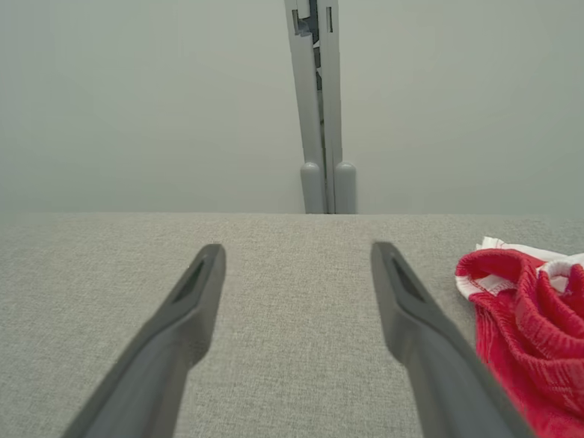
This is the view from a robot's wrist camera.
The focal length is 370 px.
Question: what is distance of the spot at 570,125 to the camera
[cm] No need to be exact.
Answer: Close to 59 centimeters.

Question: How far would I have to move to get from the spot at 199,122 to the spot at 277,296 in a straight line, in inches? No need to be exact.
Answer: ~20 inches

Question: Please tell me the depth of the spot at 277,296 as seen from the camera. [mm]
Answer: About 297 millimeters from the camera.

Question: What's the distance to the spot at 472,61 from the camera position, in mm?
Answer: Close to 563 millimeters.

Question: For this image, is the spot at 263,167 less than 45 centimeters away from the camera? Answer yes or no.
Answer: No

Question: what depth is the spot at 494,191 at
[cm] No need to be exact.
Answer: I'd estimate 69 centimeters.

